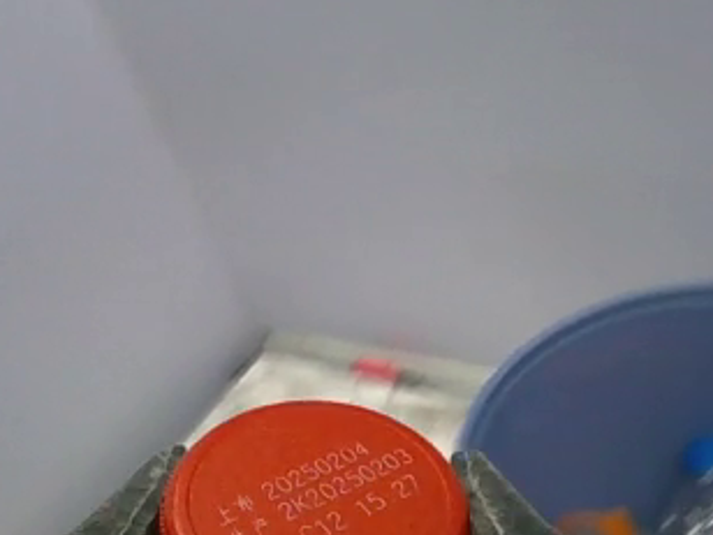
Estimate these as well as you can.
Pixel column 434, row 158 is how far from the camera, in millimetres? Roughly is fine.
768
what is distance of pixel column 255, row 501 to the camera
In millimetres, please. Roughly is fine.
113
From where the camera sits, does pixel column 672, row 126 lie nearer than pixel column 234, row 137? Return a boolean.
True
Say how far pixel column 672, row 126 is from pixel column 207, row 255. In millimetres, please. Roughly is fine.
546
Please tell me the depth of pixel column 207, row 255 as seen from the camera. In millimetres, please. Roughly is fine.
1012
